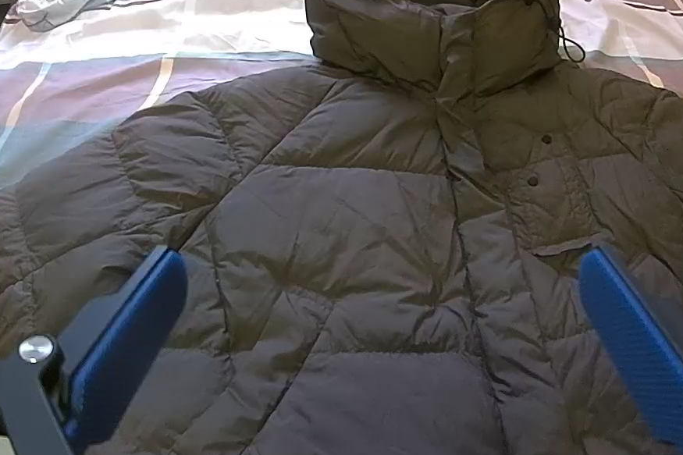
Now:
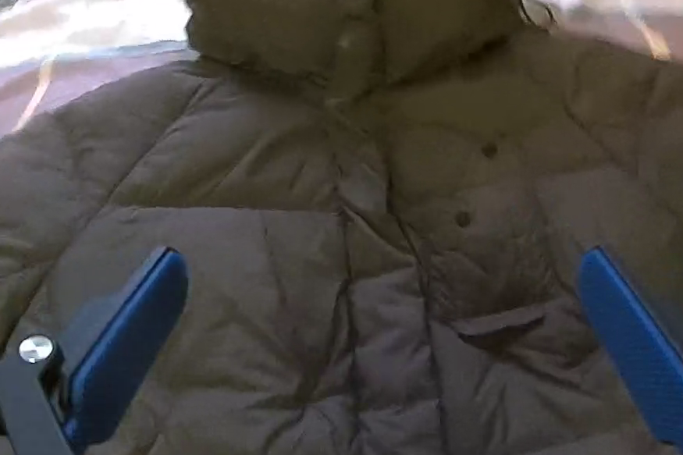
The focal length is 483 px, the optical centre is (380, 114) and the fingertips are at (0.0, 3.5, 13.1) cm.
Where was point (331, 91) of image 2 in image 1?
[440, 93]
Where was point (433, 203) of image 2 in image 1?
[511, 171]
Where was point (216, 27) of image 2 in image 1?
[346, 42]
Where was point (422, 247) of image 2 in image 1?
[506, 200]
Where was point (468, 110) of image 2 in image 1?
[531, 113]
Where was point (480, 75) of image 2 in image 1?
[537, 91]
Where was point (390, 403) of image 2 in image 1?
[499, 295]
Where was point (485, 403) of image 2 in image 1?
[560, 297]
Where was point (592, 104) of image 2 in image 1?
[612, 115]
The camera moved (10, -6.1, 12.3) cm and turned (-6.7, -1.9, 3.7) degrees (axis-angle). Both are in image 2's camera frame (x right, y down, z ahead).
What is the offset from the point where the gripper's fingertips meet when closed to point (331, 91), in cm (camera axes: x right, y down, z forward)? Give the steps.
Same point in image 1: (440, 93)
Lens distortion: small
Corrected for the turn = (440, 93) rotated by (6.7, 1.9, -3.7) degrees = (454, 31)
Disparity in x = 454 - 331 = 123 px
Pixels from centre = 454 - 380 = 74 px
Depth = (focal length * move right - pixels from centre * move ahead) / disparity = (483 * 10 - 74 * 12.3) / 123 = (4830 - 910.2) / 123 = 3919.8 / 123 = 31.9 cm
Right of the camera = (x - centre x) * depth / focal length = (331 - 380) * 31.9 / 483 = -3.2 cm
Down from the camera = (y - centre y) * depth / focal length = (91 - 114) * 31.9 / 483 = -1.5 cm
Offset = (right, down, depth) - fingertips = (-3.2, -1.5, 31.9) - (0.0, 3.5, 13.1) = (-3.2, -5.0, 18.8) cm
Would the fingertips close on that exact spot? no
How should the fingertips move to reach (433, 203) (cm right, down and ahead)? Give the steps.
Same point in image 1: (511, 171)
Lens distortion: small
Corrected for the turn = (511, 171) rotated by (6.7, 1.9, -3.7) degrees = (529, 105)
Disparity in y = 105 - 203 = -98 px
Pixels from centre = 105 - 114 = -9 px
Depth = (focal length * move down - pixels from centre * move ahead) / disparity = (483 * (-6.1) - (-9) * 12.3) / (-98) = (-2946.3 - (-110.7)) / (-98) = -2835.6 / (-98) = 28.9 cm
Right of the camera = (x - centre x) * depth / focal length = (433 - 380) * 28.9 / 483 = 3.2 cm
Down from the camera = (y - centre y) * depth / focal length = (203 - 114) * 28.9 / 483 = 5.3 cm
Offset = (right, down, depth) - fingertips = (3.2, 5.3, 28.9) - (0.0, 3.5, 13.1) = (3.2, 1.8, 15.8) cm
Would the fingertips close on that exact spot? no
